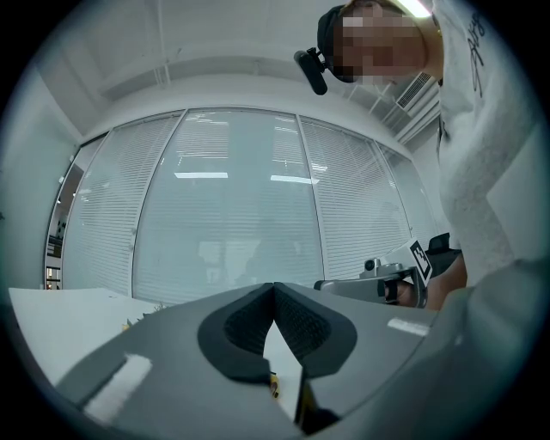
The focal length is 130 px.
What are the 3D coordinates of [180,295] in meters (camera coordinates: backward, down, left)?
(-0.499, 0.374, 0.470)

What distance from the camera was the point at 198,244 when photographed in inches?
23.39

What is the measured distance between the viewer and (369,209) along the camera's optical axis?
88.8 cm

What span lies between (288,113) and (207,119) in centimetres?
75.5

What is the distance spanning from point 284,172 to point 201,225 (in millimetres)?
595

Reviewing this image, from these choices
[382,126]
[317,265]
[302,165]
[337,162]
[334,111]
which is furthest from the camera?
[382,126]

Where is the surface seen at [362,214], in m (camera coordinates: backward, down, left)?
(-0.853, -0.038, -0.640)

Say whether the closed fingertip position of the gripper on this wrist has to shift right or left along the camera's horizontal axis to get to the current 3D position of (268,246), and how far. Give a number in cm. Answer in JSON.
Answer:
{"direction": "left", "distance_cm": 4.4}

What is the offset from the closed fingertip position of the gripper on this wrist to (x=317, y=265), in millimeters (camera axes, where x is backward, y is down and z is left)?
(-563, 203, -223)

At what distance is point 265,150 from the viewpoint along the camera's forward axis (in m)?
0.856

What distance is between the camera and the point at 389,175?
112.6 cm

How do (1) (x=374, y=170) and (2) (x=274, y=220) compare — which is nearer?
(2) (x=274, y=220)

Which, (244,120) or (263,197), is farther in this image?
(244,120)

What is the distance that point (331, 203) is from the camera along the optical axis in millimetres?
824

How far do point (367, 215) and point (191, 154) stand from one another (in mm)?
1344

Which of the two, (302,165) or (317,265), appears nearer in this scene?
(317,265)

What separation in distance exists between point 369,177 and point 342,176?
348 millimetres

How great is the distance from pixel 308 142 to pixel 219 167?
74.7 centimetres

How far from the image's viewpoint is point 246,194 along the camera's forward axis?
0.725 m

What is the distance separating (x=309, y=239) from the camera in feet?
2.340

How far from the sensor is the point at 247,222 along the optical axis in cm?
67.9

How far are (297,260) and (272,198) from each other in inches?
14.76

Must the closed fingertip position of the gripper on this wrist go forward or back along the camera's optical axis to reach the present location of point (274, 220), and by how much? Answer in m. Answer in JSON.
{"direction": "forward", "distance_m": 0.601}

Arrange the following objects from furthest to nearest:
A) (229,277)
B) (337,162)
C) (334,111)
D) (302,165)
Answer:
(334,111), (337,162), (302,165), (229,277)

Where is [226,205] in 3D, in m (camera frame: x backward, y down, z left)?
(-0.683, -0.075, 0.269)

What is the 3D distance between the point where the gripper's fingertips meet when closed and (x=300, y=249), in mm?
600

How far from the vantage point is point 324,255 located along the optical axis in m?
0.686
